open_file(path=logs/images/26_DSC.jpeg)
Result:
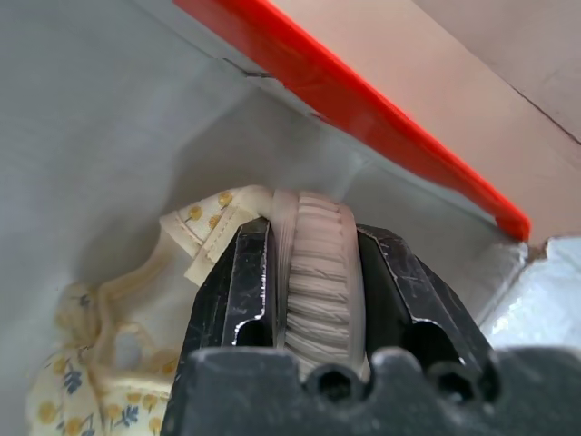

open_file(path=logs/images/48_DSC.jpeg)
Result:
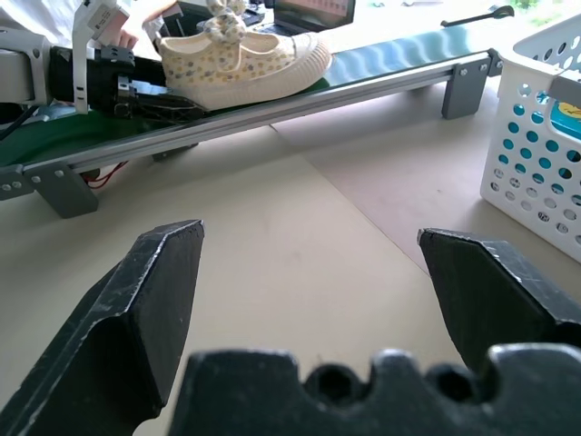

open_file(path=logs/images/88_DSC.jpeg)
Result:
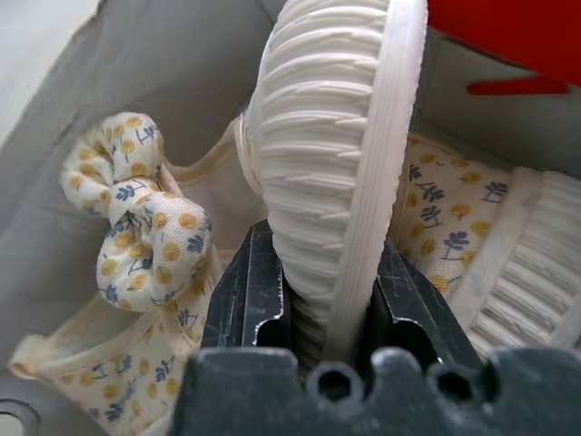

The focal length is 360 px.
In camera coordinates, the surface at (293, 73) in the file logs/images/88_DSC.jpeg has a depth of 0.064m.
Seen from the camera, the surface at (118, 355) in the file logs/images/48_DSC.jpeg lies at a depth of 0.060m.
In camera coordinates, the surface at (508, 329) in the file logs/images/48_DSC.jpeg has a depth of 0.067m.
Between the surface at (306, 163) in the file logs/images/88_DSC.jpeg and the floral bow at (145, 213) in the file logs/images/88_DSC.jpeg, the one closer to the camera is the surface at (306, 163) in the file logs/images/88_DSC.jpeg.
